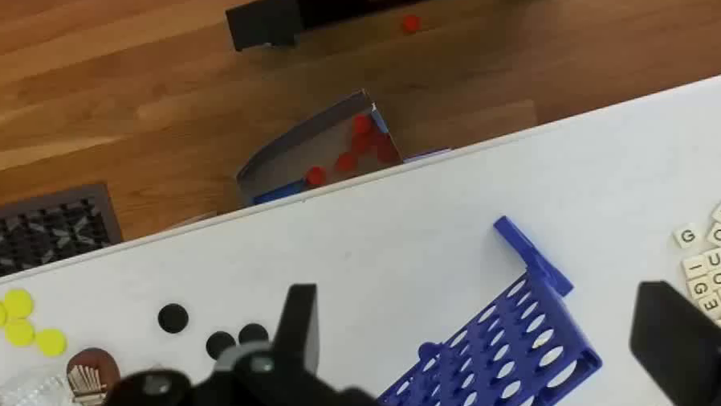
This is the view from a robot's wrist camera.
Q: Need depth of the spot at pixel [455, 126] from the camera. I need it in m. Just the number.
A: 1.190
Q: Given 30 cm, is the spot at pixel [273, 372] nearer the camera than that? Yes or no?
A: Yes
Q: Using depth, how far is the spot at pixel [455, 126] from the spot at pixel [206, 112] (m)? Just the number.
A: 0.519
